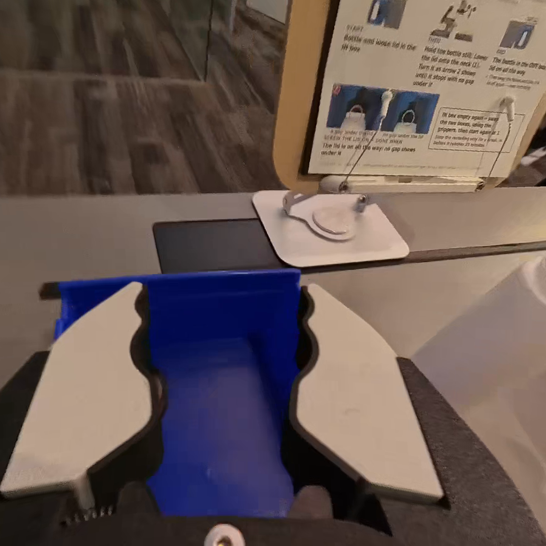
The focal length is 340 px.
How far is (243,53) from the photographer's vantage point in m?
3.220

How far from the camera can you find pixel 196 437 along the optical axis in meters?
0.297

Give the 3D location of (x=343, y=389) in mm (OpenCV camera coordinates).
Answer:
(16, 28, 82)

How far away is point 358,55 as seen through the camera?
345 millimetres

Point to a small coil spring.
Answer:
[87, 513]

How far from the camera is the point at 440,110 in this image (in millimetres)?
408

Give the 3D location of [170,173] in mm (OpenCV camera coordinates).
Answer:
(-552, -503, 1785)

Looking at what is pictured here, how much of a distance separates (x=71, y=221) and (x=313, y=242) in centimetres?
34.0

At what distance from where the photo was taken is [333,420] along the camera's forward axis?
7.3cm

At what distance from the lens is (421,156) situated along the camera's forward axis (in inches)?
16.62

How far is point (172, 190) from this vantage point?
169.1cm

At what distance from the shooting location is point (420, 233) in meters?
0.626
